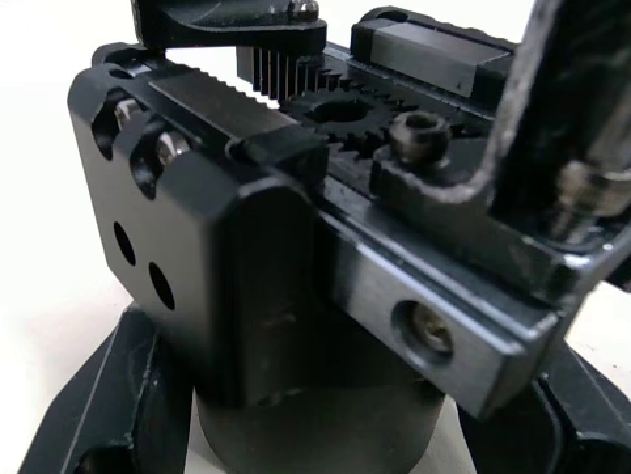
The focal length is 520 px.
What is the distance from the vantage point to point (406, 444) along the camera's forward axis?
81 mm

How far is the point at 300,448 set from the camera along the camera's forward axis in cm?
7.5

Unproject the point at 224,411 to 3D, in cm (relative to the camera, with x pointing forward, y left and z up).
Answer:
(7.6, 1.4, -2.6)

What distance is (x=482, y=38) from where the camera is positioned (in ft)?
0.25

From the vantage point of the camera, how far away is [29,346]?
10.8 centimetres

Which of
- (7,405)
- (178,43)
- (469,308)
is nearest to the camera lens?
(469,308)

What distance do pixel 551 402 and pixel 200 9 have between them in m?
0.07

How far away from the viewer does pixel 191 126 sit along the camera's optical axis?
0.186 feet

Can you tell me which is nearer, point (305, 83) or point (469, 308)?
point (469, 308)

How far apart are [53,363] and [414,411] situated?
2.98 inches

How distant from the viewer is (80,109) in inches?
2.54

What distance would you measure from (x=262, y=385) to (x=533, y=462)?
0.117 ft

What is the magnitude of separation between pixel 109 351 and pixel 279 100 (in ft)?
0.16

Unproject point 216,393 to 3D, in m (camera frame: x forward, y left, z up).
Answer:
(0.062, 0.012, -0.019)

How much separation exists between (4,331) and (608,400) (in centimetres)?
11.6

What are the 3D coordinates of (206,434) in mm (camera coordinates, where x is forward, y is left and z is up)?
(86, 19, -34)

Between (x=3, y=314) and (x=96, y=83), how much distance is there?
7.8 cm

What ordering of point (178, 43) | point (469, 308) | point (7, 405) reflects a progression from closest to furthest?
point (469, 308) < point (178, 43) < point (7, 405)

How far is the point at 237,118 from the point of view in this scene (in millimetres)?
57

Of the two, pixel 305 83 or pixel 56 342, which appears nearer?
pixel 305 83

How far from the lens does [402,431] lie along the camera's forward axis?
78 millimetres

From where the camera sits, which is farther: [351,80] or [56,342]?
[56,342]

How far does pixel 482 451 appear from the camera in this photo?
3.05 inches
